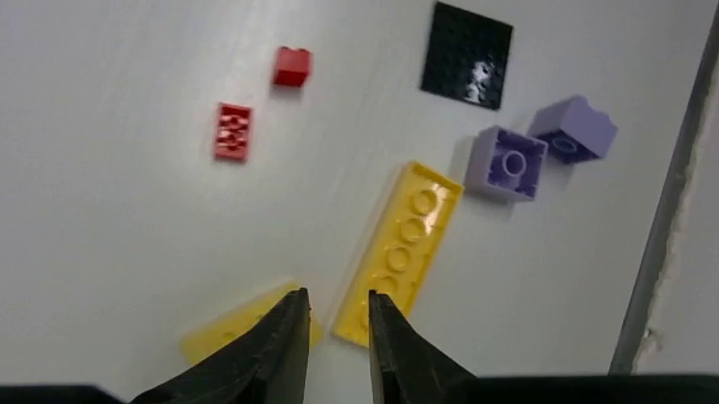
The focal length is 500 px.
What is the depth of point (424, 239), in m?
0.256
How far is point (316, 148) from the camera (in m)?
0.250
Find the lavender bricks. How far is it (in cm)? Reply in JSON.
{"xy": [507, 163], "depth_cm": 26.4}
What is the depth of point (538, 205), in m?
0.283
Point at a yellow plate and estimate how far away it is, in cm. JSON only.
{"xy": [402, 247], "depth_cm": 25.1}
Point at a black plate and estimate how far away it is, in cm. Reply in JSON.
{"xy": [468, 54], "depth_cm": 26.8}
